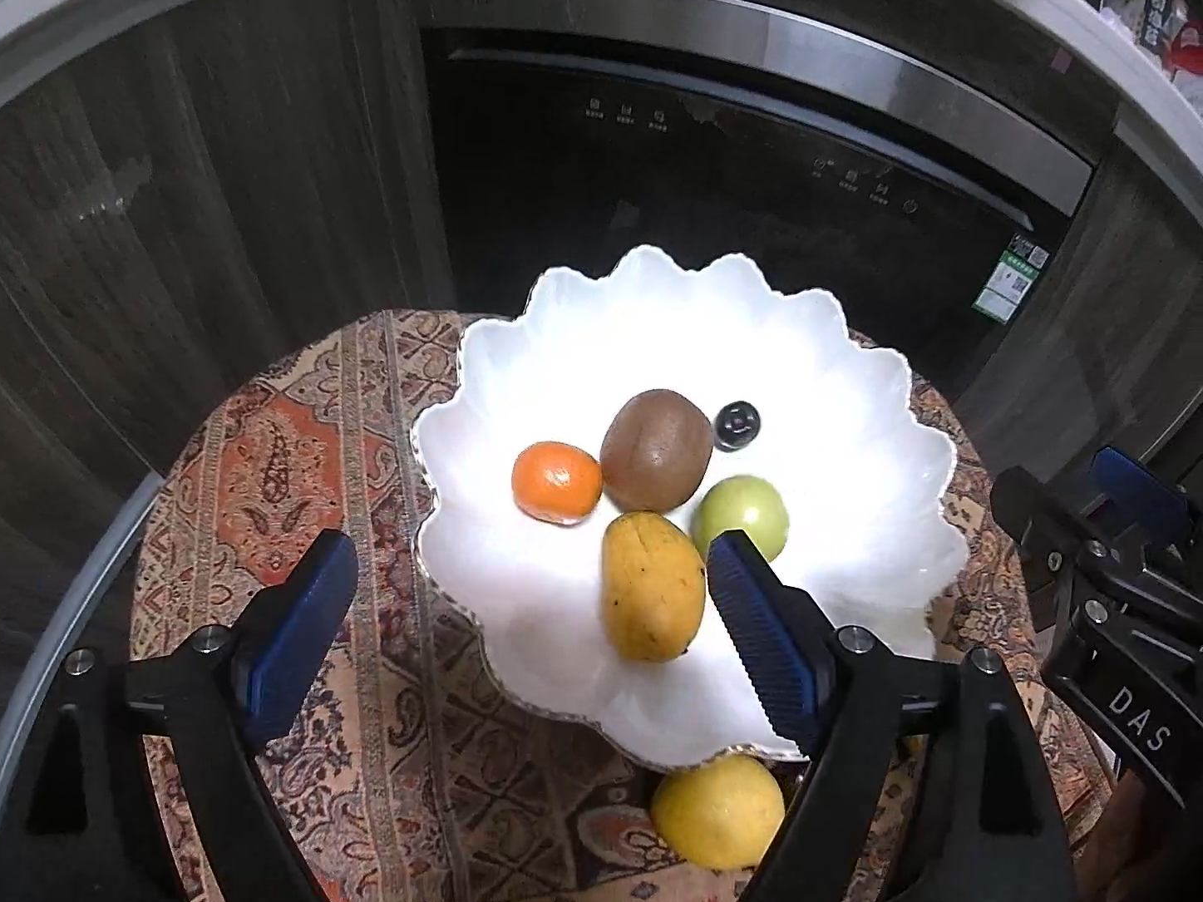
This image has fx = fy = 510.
Viewed upside down, would the yellow mango look lower in the photo than the yellow lemon?

yes

Which statement about distance from the camera is true: the yellow lemon is nearer or the dark grape at pixel (738, 425) is nearer?

the yellow lemon is nearer

In standard image pixel coordinates, would the check x(the orange tangerine at pixel (557, 483)) > x(the dark grape at pixel (738, 425)) pass?

no

With a gradient filter shading the upper part of the frame, which of the brown kiwi or the yellow lemon receives heavier shading?

the brown kiwi

A gripper starting at the camera moves straight at a fixed speed. Which of the dark grape at pixel (738, 425) or the yellow lemon takes less time to reach?

the yellow lemon

With image rows numbered from the top starting at zero, is the row number of the yellow mango larger than that of the brown kiwi?

yes

